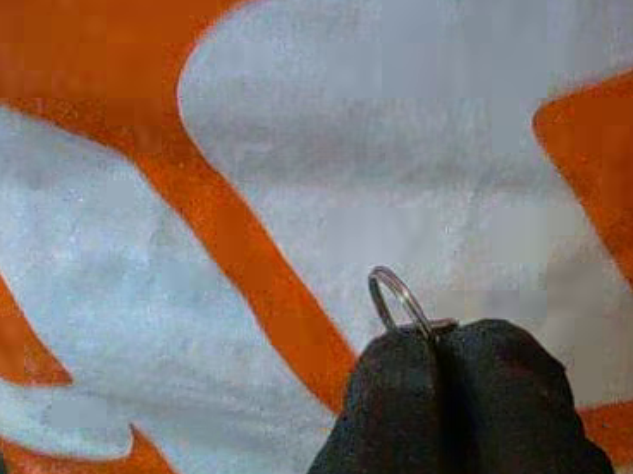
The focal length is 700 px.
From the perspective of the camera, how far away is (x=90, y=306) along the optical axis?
0.194 m

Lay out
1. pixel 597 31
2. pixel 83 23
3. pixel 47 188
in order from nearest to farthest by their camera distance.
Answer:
pixel 597 31 < pixel 83 23 < pixel 47 188

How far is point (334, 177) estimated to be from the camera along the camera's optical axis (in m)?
0.148

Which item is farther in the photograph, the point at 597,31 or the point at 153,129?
the point at 153,129

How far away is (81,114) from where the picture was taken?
159 millimetres

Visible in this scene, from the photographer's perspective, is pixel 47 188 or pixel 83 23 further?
pixel 47 188

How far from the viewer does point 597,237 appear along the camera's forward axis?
5.76 inches

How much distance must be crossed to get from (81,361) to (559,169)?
147mm

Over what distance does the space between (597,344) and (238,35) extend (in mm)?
111

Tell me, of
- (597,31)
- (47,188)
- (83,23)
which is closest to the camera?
(597,31)

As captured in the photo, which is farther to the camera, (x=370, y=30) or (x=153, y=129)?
(x=153, y=129)

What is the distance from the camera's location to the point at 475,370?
7.9 centimetres

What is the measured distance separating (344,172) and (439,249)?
0.027m

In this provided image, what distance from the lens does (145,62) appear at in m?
0.146

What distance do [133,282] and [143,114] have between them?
0.164ft

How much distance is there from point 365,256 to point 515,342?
2.81 inches

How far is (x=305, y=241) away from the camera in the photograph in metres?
0.161

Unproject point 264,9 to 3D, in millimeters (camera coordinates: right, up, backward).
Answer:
(-9, 42, -131)

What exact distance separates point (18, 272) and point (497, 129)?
136mm

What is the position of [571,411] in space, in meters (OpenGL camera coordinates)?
(0.028, -0.019, -0.073)

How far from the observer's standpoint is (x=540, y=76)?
0.127 meters

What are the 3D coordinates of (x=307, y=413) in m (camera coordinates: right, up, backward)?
(-0.003, -0.051, -0.196)

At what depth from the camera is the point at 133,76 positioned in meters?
0.149
